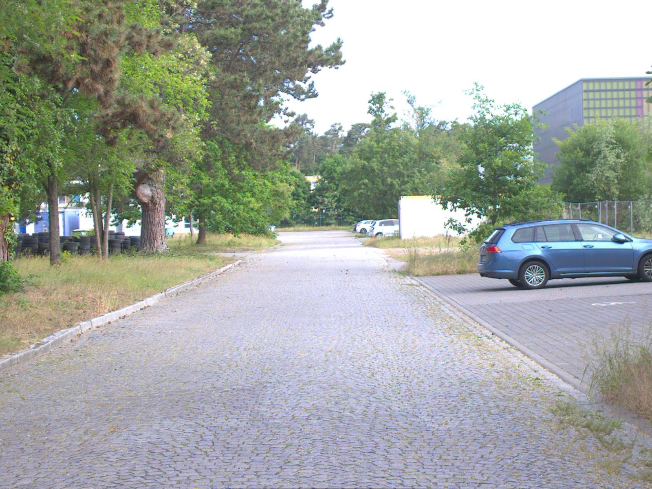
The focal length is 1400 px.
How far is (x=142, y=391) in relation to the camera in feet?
43.6

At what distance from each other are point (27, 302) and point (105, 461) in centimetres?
1505

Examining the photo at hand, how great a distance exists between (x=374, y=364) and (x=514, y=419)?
439 centimetres

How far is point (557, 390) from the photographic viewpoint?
13.2 metres

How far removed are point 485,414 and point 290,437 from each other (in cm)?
204

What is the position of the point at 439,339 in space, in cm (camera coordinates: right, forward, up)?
(152, 1880, -126)

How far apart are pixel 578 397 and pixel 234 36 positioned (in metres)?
32.9

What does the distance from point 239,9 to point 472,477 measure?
38.2 meters

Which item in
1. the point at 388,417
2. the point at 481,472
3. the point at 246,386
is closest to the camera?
the point at 481,472

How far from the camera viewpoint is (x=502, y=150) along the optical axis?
1625 inches

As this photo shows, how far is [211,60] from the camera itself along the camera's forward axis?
4339cm

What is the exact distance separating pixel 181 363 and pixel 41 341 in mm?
3085

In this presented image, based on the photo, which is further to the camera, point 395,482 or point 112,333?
point 112,333

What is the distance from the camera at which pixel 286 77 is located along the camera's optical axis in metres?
46.4

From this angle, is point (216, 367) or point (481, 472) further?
point (216, 367)

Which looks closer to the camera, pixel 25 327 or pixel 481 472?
pixel 481 472

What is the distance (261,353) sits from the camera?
16667 millimetres

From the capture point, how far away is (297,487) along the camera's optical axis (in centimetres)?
809

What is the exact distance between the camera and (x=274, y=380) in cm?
1377

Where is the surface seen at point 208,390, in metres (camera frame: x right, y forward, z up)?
(-1.10, 13.03, -1.36)

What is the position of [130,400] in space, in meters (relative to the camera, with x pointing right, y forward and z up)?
(-1.79, 12.76, -1.41)

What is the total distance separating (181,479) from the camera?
8.48 metres

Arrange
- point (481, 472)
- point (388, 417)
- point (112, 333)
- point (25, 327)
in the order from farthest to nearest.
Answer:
point (112, 333), point (25, 327), point (388, 417), point (481, 472)
